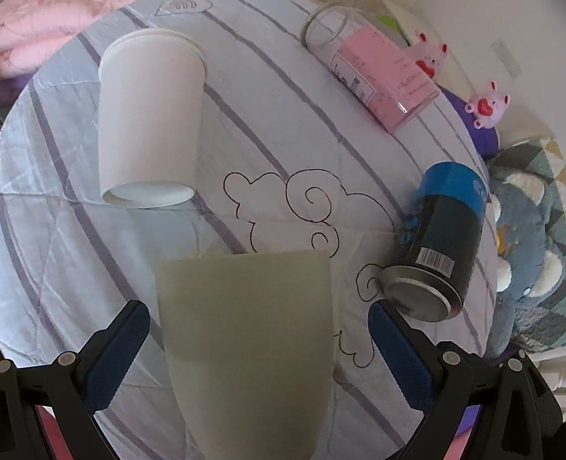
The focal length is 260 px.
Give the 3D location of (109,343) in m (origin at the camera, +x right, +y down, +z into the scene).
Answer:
(-0.057, 0.039, 0.069)

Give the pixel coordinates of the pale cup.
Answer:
[246,351]

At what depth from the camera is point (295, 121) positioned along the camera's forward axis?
0.196 m

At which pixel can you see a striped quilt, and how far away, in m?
(263, 124), 0.186 m

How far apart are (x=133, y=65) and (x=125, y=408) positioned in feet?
0.632

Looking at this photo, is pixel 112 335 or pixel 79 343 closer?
pixel 112 335

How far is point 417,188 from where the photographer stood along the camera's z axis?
0.726ft

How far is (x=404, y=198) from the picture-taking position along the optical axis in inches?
8.34

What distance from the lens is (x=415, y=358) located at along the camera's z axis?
0.233ft

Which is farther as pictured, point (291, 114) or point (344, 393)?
point (291, 114)

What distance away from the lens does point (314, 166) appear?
0.622 feet

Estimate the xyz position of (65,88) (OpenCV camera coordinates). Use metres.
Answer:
(-0.179, -0.120, 0.141)

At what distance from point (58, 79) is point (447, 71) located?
1360mm

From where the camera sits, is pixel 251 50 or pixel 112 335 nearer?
pixel 112 335

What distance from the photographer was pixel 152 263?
13.7cm

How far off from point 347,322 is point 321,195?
0.089 m

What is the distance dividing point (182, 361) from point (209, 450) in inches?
2.44

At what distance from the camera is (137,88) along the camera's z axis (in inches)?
4.11

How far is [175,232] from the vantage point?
14.6 centimetres
